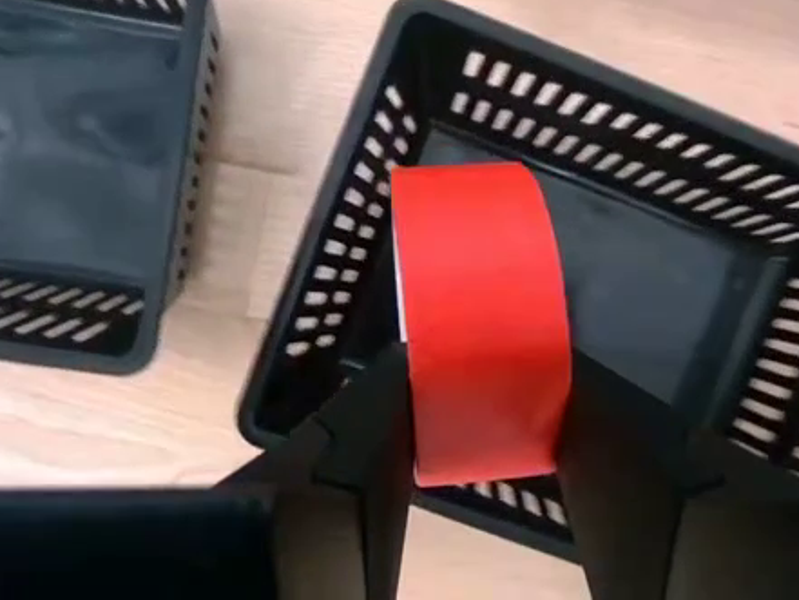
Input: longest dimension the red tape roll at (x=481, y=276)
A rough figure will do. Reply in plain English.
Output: About 5 centimeters, I think.
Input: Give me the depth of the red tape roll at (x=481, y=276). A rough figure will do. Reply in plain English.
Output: Estimated at 9 centimeters.
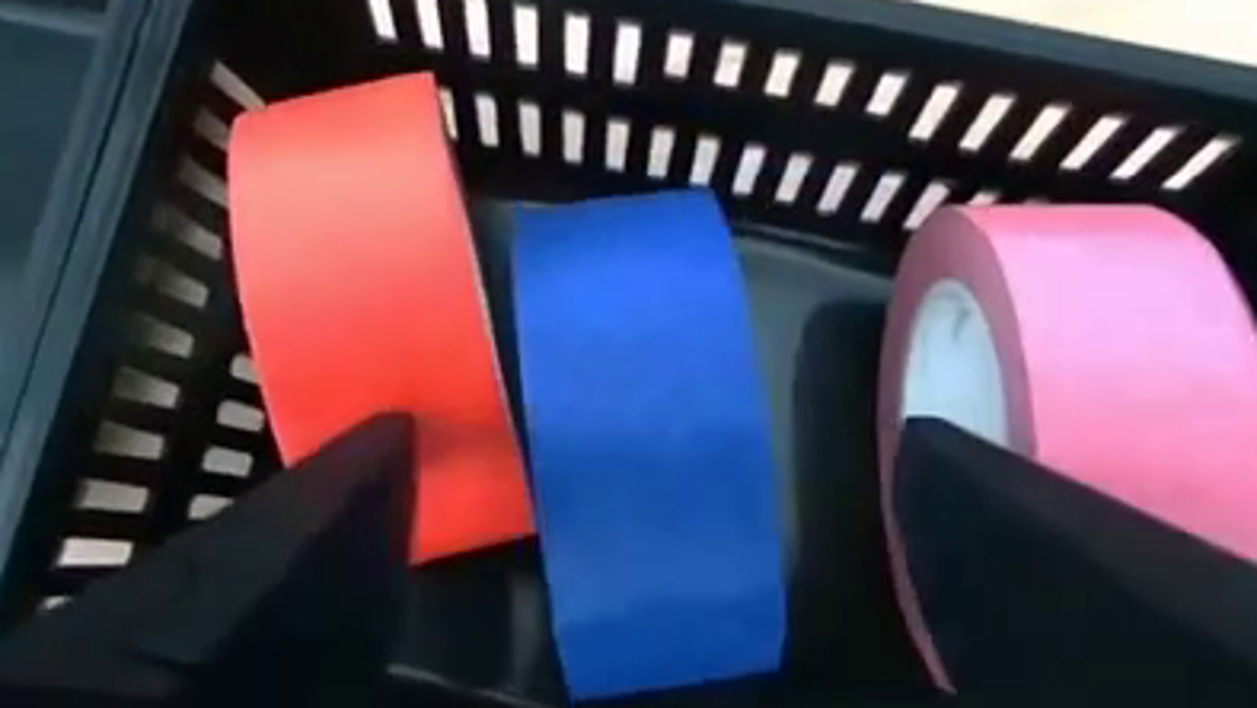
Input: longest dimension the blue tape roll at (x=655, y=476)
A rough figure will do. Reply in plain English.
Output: About 6 centimeters, I think.
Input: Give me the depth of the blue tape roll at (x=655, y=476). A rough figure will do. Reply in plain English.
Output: Estimated at 11 centimeters.
